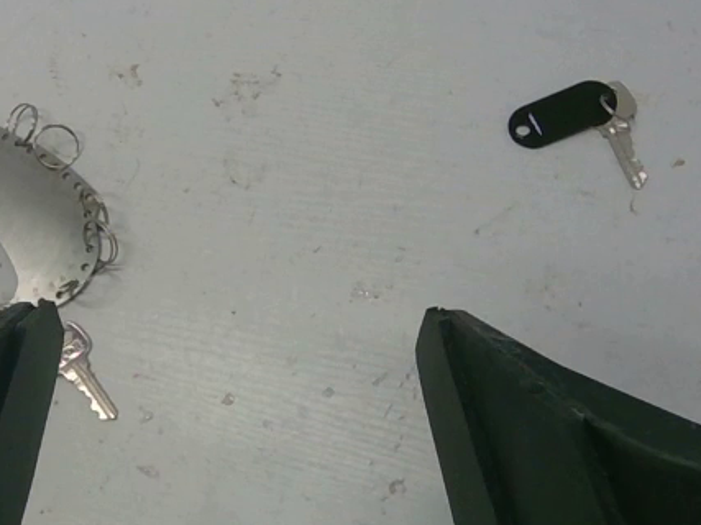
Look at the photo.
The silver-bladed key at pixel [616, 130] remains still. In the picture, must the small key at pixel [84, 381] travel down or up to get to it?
up

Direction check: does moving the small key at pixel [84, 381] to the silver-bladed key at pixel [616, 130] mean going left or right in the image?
right

